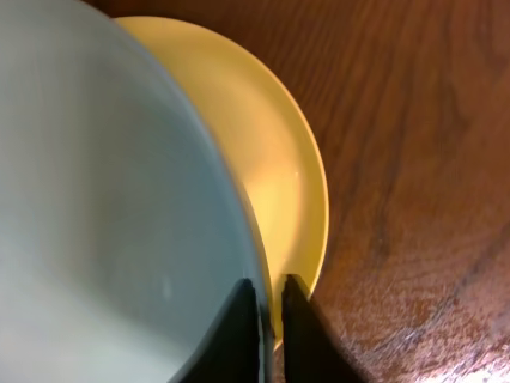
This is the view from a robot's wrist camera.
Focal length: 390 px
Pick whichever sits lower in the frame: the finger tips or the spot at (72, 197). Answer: The finger tips.
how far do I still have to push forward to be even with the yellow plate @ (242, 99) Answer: 11.5 cm.
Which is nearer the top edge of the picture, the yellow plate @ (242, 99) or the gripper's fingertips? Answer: The yellow plate @ (242, 99).
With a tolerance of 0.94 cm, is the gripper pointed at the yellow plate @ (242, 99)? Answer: Nope.
